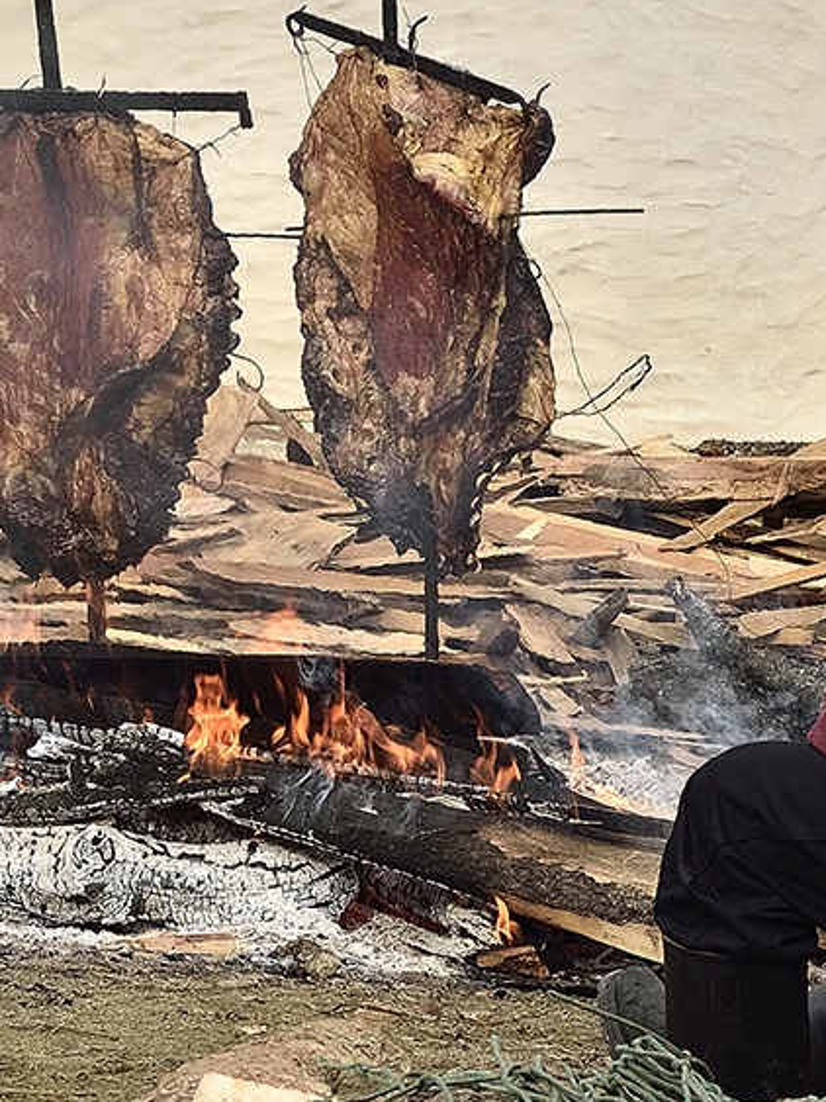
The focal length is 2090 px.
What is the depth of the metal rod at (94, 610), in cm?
660.2
